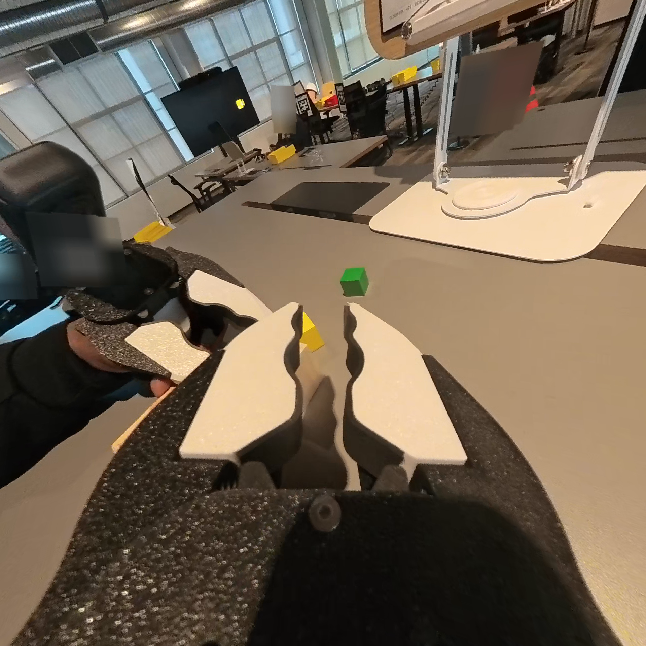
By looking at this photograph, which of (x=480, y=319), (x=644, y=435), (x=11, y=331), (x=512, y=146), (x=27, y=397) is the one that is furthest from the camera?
(x=512, y=146)

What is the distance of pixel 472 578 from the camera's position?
41mm

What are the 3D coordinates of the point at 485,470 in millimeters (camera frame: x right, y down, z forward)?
(35, 32, 59)

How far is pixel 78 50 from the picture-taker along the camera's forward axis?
13.516 feet

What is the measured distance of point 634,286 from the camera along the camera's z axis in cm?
17.6

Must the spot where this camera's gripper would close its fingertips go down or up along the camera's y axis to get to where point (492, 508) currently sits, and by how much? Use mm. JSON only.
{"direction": "down", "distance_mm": 47}

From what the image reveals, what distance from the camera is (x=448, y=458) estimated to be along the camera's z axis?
0.061m

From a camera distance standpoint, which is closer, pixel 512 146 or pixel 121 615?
pixel 121 615

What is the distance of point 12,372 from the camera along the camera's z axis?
0.774 feet

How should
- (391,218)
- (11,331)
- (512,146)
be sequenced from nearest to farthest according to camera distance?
(391,218) → (11,331) → (512,146)

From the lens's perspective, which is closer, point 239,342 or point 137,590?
point 137,590

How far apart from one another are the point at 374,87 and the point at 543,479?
17.469 feet

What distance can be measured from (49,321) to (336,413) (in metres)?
0.678

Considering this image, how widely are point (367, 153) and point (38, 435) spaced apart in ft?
9.807

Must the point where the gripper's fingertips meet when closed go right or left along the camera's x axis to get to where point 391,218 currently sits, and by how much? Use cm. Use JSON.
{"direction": "right", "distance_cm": 8.7}

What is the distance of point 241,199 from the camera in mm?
686

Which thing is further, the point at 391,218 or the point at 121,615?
the point at 391,218

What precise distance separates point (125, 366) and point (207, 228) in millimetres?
519

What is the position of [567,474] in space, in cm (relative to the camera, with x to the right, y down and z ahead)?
(11.3, 7.0, 12.5)

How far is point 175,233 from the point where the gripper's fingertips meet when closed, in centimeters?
68.7

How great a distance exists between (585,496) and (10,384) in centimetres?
40.3

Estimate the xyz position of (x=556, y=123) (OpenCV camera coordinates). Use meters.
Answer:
(1.206, -1.029, 1.401)

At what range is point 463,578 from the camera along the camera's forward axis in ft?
0.135

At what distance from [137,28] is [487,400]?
6.866 meters

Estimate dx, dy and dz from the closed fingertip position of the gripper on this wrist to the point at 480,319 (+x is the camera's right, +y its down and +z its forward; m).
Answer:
(0.116, 0.008, 0.056)

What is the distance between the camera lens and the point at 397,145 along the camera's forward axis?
168.88 inches

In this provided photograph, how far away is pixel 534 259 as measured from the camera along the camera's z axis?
0.217 meters
